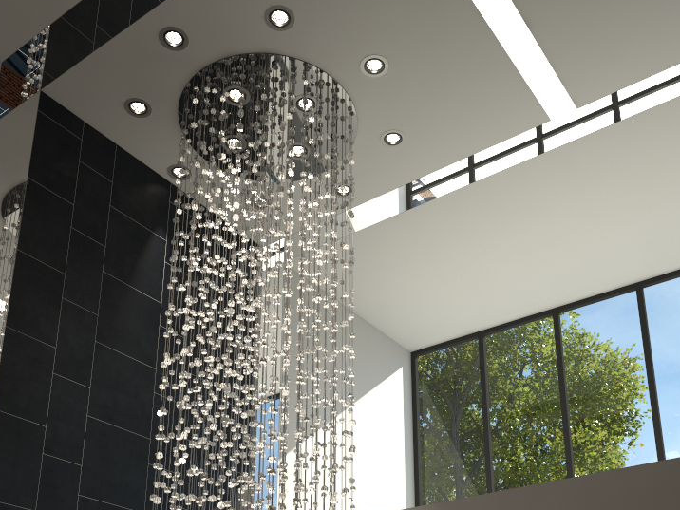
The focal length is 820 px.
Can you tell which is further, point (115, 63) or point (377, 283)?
point (377, 283)

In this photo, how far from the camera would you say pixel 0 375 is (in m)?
5.05

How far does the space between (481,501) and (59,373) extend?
119 inches

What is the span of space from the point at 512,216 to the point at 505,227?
0.17 metres

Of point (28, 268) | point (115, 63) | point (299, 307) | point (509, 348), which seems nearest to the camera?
point (299, 307)

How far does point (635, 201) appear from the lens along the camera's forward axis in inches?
284

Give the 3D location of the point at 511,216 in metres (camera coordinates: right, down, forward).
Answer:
(1.49, -0.32, 7.39)

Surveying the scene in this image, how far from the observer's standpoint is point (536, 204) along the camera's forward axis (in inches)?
286

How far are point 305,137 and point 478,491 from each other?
4.34 m

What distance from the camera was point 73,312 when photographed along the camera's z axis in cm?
571

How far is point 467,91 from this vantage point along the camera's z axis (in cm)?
621

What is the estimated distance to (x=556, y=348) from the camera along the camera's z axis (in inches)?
333

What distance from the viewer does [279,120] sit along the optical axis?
21.2 ft

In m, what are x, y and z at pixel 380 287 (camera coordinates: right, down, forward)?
(0.40, 0.32, 8.37)

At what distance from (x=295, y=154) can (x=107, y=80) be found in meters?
1.45

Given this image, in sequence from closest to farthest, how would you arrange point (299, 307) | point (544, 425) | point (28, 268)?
point (299, 307)
point (28, 268)
point (544, 425)

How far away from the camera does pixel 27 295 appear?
545cm

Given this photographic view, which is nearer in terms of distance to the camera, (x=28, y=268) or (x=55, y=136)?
(x=28, y=268)

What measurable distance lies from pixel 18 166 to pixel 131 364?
1473mm

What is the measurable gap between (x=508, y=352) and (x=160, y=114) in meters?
4.38

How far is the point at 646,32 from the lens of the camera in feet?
19.0

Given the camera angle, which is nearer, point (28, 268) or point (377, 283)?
point (28, 268)

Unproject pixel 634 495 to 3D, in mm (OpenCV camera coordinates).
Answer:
(1878, 1486, 4974)
